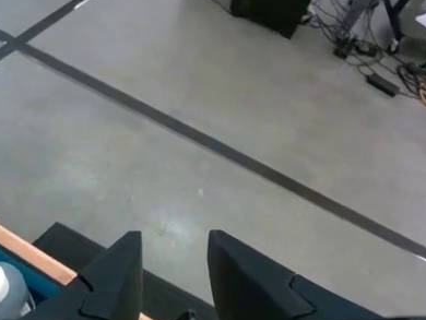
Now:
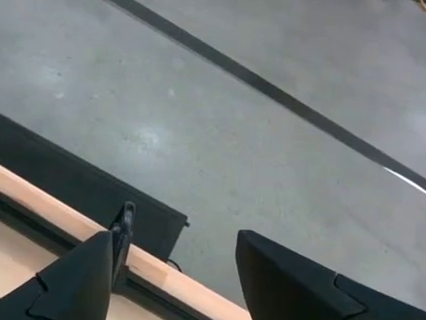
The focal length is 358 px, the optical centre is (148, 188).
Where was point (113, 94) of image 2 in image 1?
[147, 195]
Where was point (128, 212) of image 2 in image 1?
[192, 318]
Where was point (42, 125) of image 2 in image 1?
[84, 225]
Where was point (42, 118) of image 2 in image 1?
[84, 219]
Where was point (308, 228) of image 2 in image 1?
out of view
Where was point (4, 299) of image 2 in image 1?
on the gripper
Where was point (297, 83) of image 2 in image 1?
[317, 178]
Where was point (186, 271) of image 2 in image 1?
out of view
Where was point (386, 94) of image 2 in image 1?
[404, 184]
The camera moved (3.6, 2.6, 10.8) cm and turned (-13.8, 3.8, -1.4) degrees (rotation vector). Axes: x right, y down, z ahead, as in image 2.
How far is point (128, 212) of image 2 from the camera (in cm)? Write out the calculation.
In image 1: (192, 318)
Lens distortion: small
With the camera's turn undone = (192, 318) rotated by (13.8, -3.8, 1.4) degrees = (164, 227)
Parallax in x = 164 - 128 = 36 px
Pixels from centre = 164 - 148 = 16 px
Depth = (focal length · move right - pixels from centre · move ahead) / parallax = (358 · 3.6 - 16 · 10.8) / 36 = (1288.8 - 172.8) / 36 = 1116 / 36 = 31.0 cm
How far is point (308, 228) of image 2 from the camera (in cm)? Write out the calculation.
In image 1: out of view, so can't triangulate
Depth ≈ 133.8 cm
